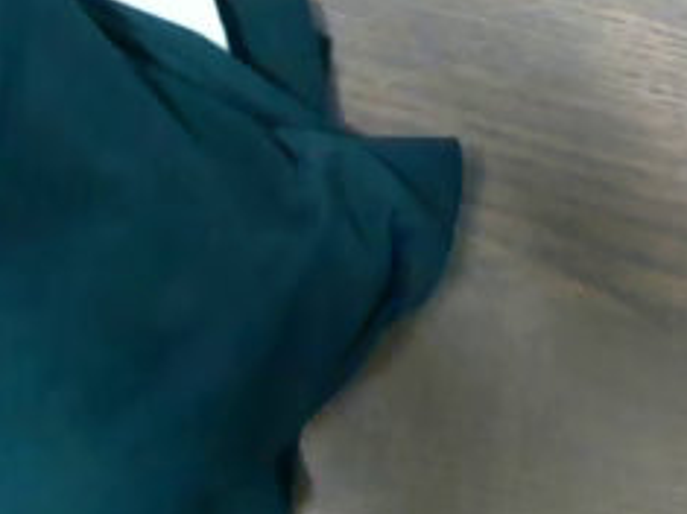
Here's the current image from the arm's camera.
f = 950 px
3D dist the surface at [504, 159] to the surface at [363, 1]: 0.094 m.
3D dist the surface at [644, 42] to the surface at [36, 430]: 0.286 m.
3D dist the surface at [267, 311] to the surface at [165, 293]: 0.026 m.
